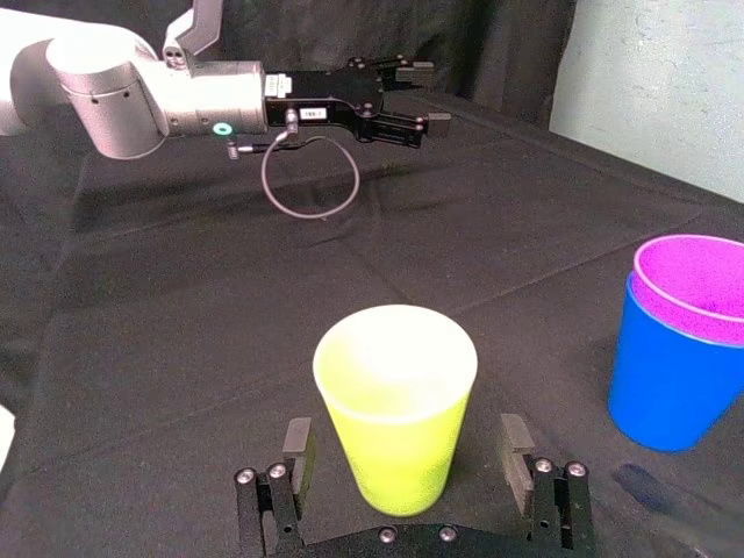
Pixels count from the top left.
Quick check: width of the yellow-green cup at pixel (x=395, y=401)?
5.6 cm
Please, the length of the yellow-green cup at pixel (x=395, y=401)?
8.7 cm
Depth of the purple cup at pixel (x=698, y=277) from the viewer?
22.3 cm
